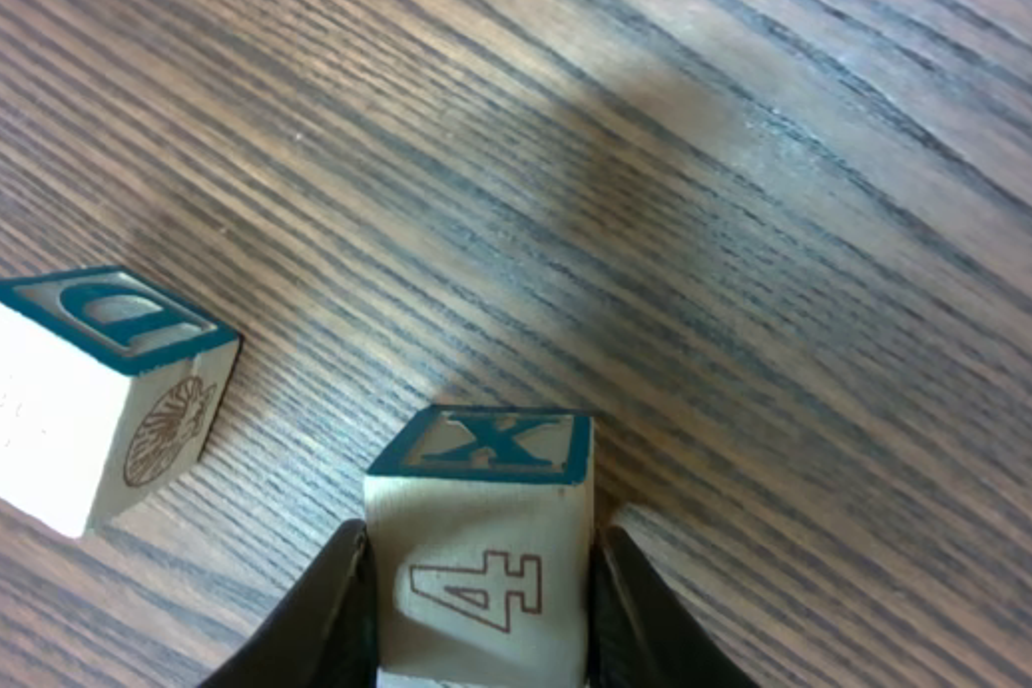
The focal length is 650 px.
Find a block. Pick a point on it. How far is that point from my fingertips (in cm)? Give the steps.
Where the fingertips would meet: pixel (481, 563), depth ≈ 9.5 cm
Block: pixel (92, 359), depth ≈ 9.2 cm
Ahead = object depth - fingertip depth = 9.2 - 9.5 = -0.3 cm
Right of the fingertips ≈ -5.6 cm
Down from the fingertips ≈ -3.0 cm
Total distance = sqrt(ahead^2 + right^2 + down^2) = sqrt((-0.3)^2 + (-5.6)^2 + (-3.0)^2) = 6.4 cm
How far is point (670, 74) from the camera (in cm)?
9.6
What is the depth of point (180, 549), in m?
0.133
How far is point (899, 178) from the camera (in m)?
0.092
